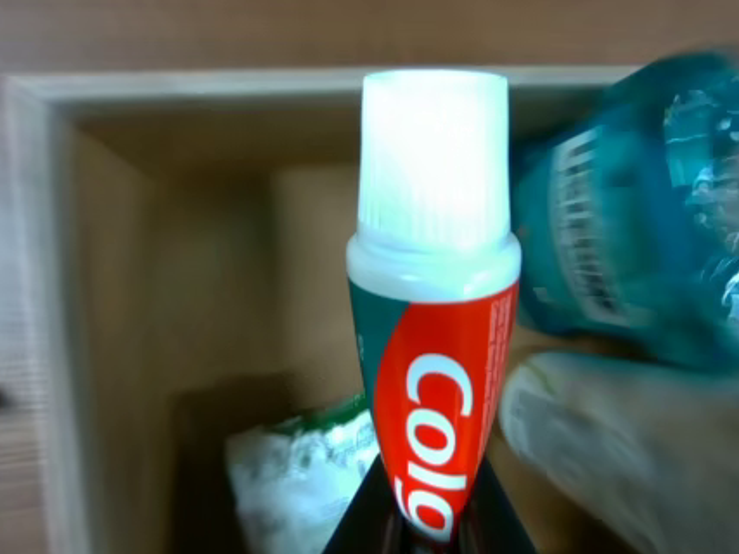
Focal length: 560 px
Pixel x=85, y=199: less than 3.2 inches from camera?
nope
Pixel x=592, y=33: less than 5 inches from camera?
nope
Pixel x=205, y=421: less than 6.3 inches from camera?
nope
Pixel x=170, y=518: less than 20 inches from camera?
yep
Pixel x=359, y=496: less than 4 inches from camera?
yep
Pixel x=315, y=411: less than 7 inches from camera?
nope
